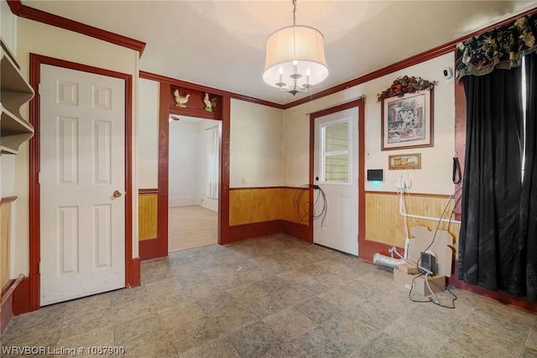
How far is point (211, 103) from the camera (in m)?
3.900
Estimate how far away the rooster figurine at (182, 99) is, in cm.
361.1
